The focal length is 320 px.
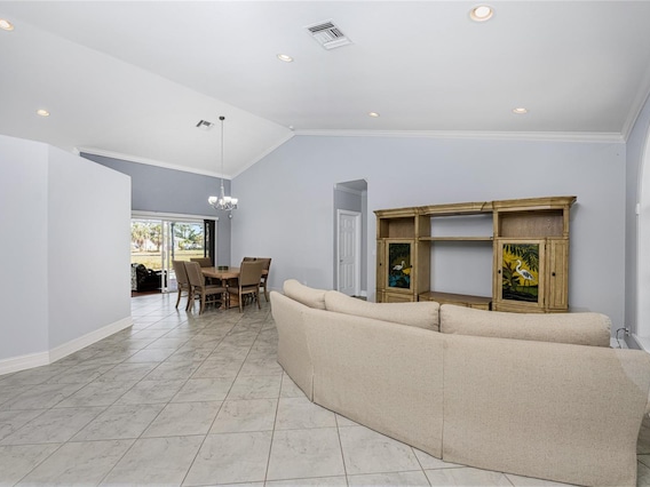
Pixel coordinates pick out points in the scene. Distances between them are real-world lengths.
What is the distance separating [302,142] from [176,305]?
4235 millimetres

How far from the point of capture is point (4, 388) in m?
2.86

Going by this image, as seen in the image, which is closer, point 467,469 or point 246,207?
point 467,469

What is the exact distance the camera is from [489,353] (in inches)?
66.2

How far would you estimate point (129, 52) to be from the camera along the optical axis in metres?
3.53

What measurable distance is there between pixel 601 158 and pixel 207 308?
6381 millimetres

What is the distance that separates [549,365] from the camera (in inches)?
62.0

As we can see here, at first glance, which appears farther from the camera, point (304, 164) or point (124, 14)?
point (304, 164)

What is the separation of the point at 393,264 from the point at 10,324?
4499mm

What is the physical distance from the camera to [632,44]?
1.99 metres

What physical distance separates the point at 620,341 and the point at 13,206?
6.65 meters

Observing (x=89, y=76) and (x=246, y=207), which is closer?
(x=89, y=76)

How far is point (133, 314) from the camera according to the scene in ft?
18.6

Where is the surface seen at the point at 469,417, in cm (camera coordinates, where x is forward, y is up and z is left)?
(178, -98, -82)

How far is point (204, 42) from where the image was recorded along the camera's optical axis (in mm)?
3061

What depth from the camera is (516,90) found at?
2.93 metres

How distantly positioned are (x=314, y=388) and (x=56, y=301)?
2969 millimetres

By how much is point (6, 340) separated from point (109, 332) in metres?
1.28

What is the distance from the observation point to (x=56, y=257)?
3.52m

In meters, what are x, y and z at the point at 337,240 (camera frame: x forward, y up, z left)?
(6.82, 0.06, -0.27)

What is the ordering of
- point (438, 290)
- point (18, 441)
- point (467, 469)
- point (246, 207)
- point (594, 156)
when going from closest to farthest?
1. point (467, 469)
2. point (18, 441)
3. point (594, 156)
4. point (438, 290)
5. point (246, 207)

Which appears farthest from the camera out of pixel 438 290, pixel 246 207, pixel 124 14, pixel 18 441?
pixel 246 207

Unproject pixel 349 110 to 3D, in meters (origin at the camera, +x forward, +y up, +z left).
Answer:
(4.55, 1.89, -0.36)
